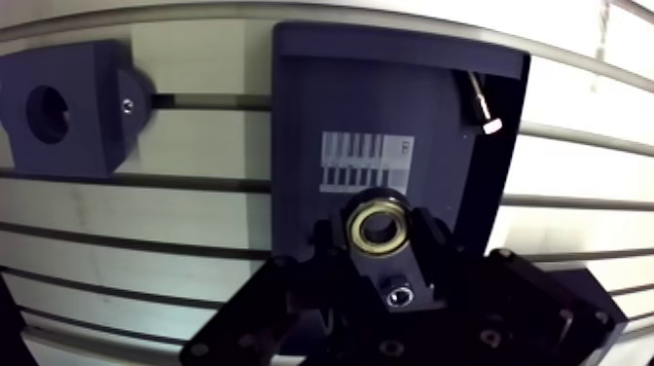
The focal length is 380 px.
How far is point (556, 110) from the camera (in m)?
0.196
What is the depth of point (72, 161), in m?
0.180
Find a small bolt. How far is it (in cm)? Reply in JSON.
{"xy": [480, 105], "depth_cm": 17.8}
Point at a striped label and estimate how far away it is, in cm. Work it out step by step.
Position in the image: (367, 161)
Edges: (321, 161), (411, 165)
Size in pixels = √((411 − 321)² + (165 − 161)²) = 90 px
Actual size ≈ 5.0 cm
Distance = focal length × actual size / size in pixels = 380 × 5.0 / 90 = 21.1 cm
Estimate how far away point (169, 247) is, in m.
0.243
